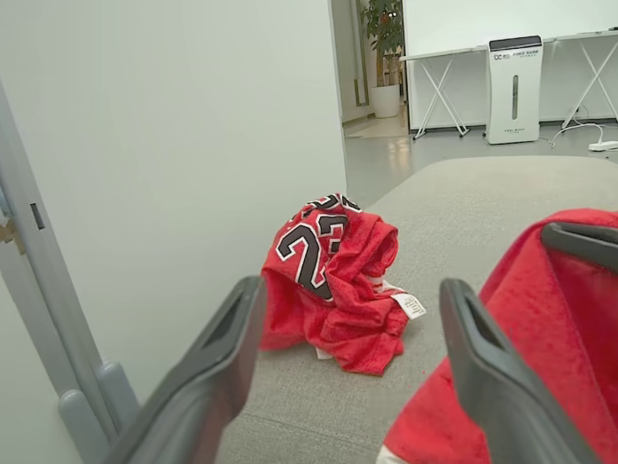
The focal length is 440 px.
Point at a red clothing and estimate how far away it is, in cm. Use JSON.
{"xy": [333, 248], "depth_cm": 41.0}
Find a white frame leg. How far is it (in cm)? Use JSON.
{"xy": [598, 71], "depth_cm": 321.2}
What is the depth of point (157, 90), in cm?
71.7
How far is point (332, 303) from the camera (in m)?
0.405
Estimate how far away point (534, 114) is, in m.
3.237
